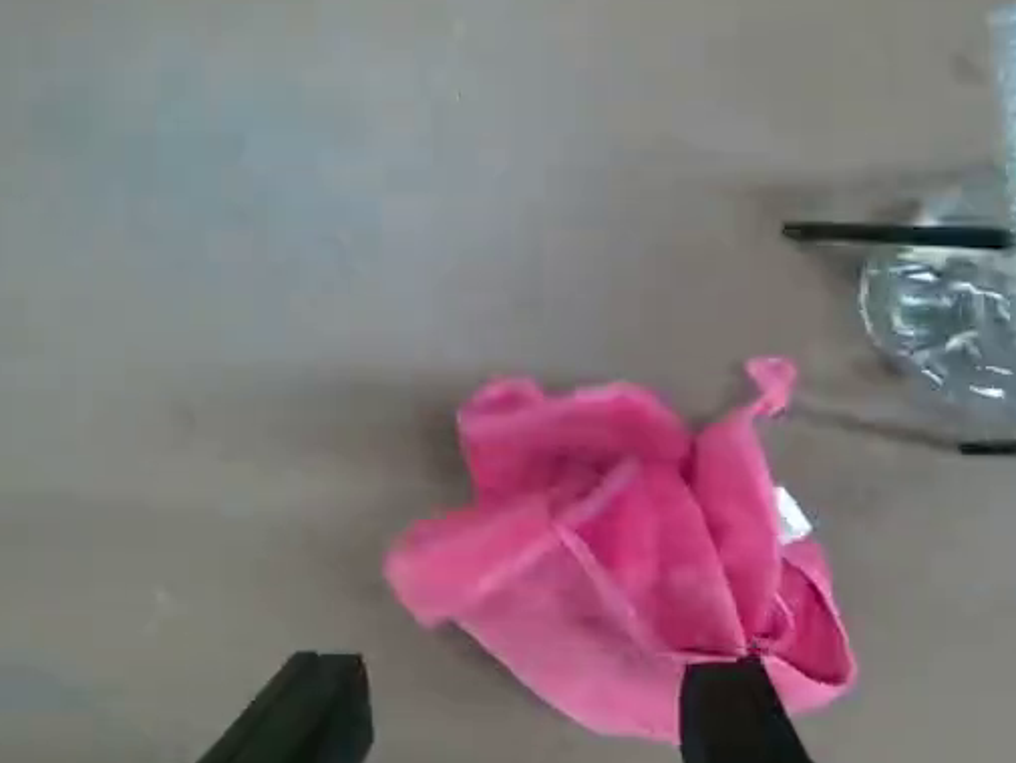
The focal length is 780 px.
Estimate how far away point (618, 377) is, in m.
0.28
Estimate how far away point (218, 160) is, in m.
0.25
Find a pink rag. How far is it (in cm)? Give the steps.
Pixel: (612, 558)
Endpoints: (402, 597), (776, 522)
Span in pixels = sqrt((776 - 402)**2 + (597 - 522)**2) = 381 px
Physical span ~ 12.3 cm
Distance = focal length * physical span / span in pixels = 780 * 12.3 / 381 = 25.2 cm
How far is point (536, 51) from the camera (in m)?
0.26
